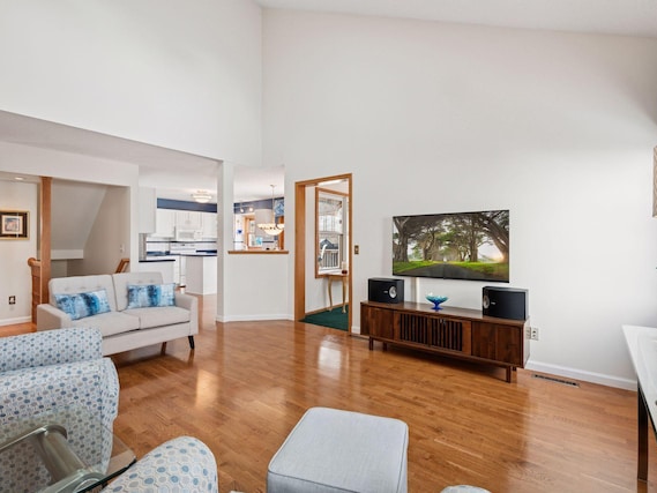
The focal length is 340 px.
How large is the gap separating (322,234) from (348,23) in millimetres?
3091

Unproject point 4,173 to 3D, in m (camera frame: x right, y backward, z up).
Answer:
(-4.20, -4.48, 0.94)

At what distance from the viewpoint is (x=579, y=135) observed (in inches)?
113

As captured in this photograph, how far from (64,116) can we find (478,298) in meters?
4.52

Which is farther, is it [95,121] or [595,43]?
[95,121]

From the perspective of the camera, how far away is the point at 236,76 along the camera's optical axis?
198 inches

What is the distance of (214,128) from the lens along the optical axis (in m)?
4.80

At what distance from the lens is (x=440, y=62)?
11.9 feet

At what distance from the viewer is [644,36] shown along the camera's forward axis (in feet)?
8.54

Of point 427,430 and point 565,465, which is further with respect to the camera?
point 427,430

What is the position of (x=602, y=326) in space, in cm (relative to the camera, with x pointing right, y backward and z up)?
(228, -282, -66)

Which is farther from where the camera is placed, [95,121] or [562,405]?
[95,121]

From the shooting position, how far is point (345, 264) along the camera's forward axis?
20.4ft

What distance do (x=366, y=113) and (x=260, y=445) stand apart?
12.1ft

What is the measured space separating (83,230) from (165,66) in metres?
3.73

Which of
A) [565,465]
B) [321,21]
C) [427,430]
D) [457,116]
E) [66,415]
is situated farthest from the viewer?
[321,21]

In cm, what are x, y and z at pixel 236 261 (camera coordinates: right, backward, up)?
(-137, -510, -22)

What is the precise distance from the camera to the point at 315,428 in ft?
4.59

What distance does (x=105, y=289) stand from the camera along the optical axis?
140 inches

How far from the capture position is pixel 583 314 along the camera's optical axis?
2.89 m

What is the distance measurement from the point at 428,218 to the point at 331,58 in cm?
262

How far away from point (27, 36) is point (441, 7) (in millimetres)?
3865

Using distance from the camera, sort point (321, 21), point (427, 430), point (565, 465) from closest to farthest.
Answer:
1. point (565, 465)
2. point (427, 430)
3. point (321, 21)
